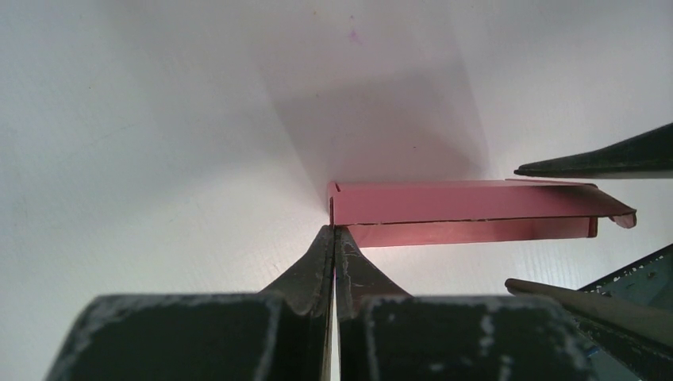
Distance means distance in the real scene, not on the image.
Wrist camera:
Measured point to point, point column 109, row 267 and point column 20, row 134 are nine centimetres apart.
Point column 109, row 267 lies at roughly twenty-two centimetres from the camera.
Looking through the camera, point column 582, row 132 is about twenty-seven centimetres away.
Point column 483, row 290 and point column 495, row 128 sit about thirteen centimetres from each other.
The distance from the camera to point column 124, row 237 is twenty-one centimetres.
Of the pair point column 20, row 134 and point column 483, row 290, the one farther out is point column 483, row 290.
